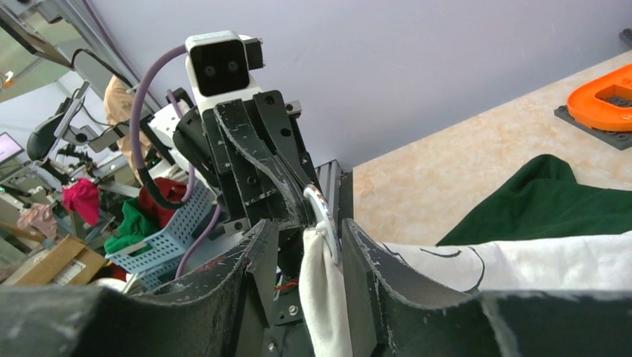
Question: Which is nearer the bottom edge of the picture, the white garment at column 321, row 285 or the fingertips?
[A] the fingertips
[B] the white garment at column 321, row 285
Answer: B

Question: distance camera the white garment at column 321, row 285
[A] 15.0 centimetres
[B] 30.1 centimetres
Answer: A

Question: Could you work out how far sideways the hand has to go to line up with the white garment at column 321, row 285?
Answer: Right: 0.6 centimetres

